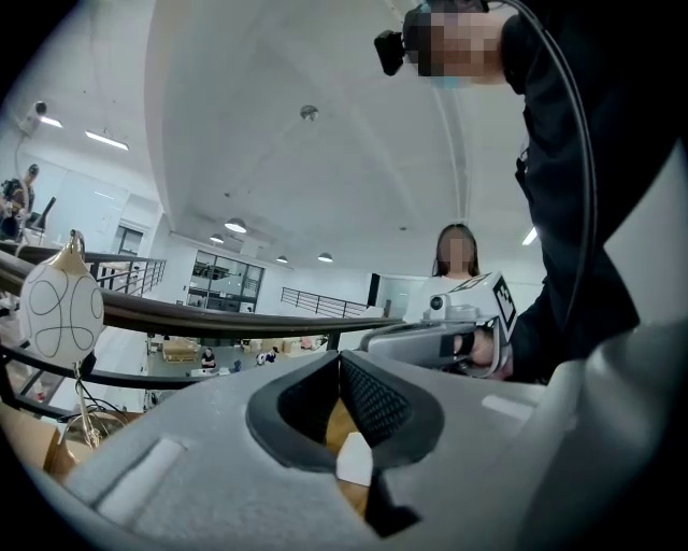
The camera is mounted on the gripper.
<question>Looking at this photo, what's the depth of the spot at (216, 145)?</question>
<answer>It's about 2.266 m away.</answer>
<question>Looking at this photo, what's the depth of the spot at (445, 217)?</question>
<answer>It's about 3.779 m away.</answer>
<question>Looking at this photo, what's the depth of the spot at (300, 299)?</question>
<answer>It's about 7.492 m away.</answer>
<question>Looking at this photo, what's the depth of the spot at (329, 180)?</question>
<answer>It's about 3.326 m away.</answer>
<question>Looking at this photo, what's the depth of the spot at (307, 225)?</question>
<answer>It's about 5.546 m away.</answer>
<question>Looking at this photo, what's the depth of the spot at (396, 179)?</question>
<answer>It's about 2.959 m away.</answer>
